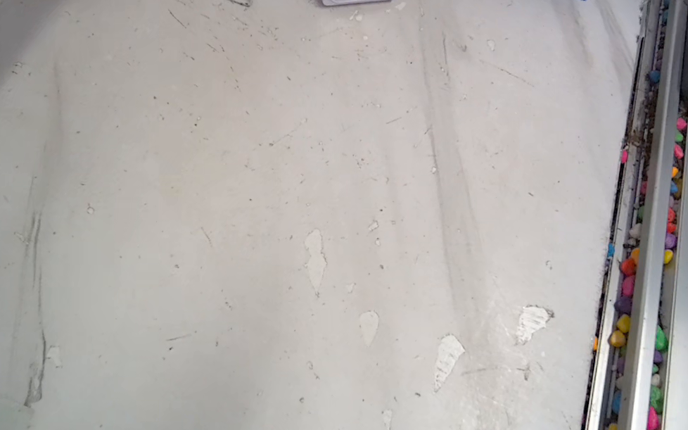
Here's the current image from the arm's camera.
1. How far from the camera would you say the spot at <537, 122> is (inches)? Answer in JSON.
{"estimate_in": 13.5}
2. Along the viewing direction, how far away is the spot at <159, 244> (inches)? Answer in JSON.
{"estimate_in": 10.5}
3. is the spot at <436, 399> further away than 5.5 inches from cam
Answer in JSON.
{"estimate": true}
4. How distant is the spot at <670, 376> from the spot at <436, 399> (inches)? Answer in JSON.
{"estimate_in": 5.7}
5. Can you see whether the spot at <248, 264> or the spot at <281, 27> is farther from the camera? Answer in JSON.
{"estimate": "spot at <281, 27>"}
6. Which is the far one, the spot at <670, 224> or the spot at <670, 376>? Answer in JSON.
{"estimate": "spot at <670, 224>"}
